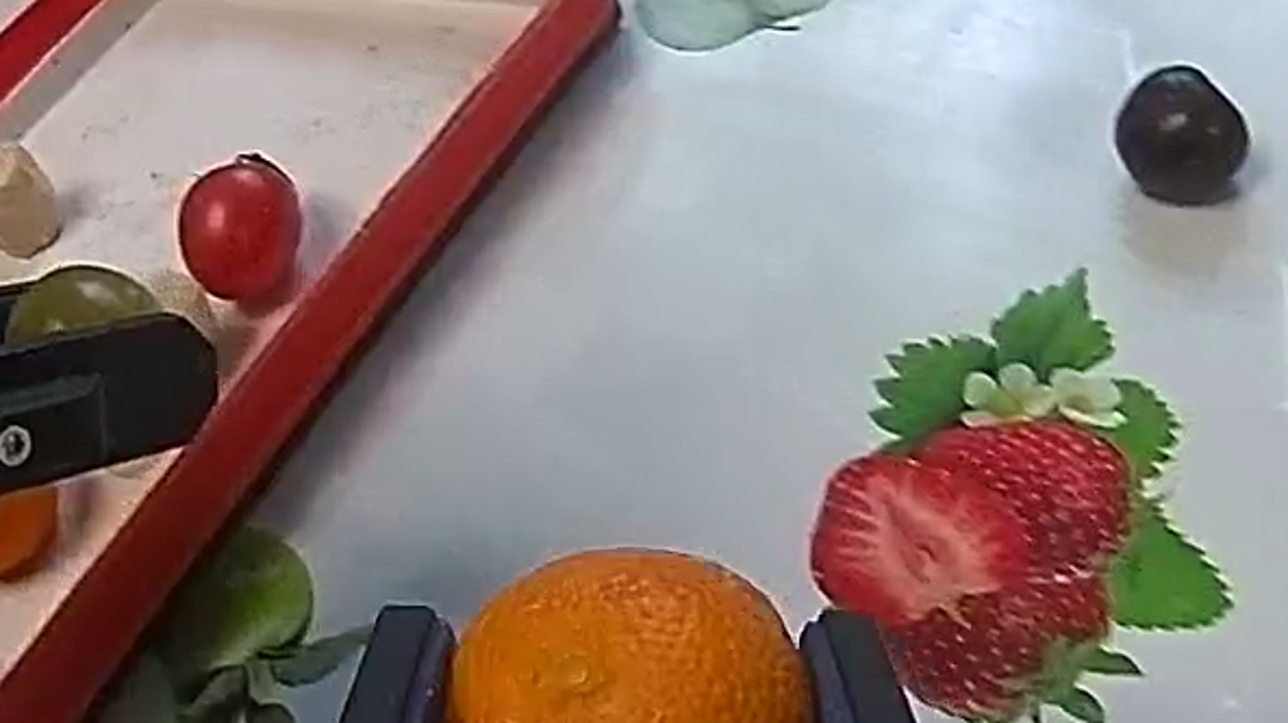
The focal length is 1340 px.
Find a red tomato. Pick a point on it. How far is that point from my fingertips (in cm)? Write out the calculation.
Where the fingertips would meet: at (628, 672), depth ≈ 12.9 cm
Red tomato: at (237, 224), depth ≈ 31.0 cm
Ahead = object depth - fingertip depth = 31.0 - 12.9 = 18.1 cm
Right of the fingertips ≈ -9.2 cm
Down from the fingertips ≈ -5.5 cm
Straight-line distance = sqrt(ahead^2 + right^2 + down^2) = sqrt(18.1^2 + (-9.2)^2 + (-5.5)^2) = 21.0 cm
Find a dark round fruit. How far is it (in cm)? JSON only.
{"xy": [1180, 135], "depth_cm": 25.4}
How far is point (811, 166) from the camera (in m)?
0.305
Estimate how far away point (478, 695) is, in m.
0.109
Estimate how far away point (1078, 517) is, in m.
0.226
